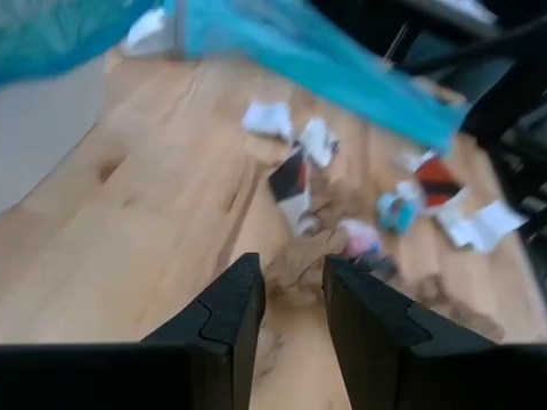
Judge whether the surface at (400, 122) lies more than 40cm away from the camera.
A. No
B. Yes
B
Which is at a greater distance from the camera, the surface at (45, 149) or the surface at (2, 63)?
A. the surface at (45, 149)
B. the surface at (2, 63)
A
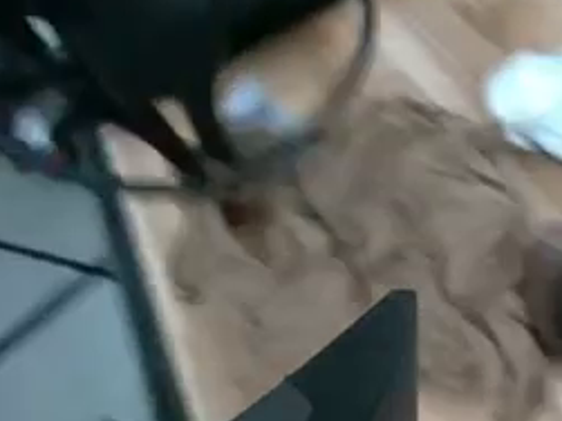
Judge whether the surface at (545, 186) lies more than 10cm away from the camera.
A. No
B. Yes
B
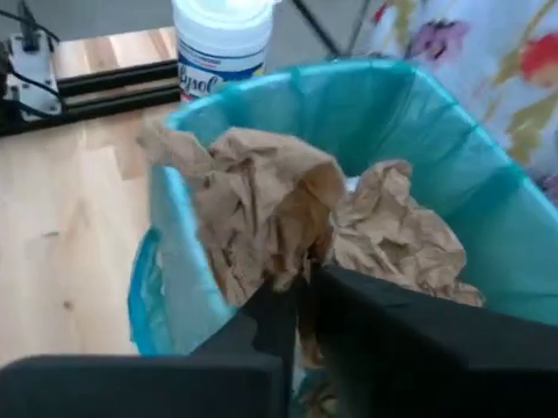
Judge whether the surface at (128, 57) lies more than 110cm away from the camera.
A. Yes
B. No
B
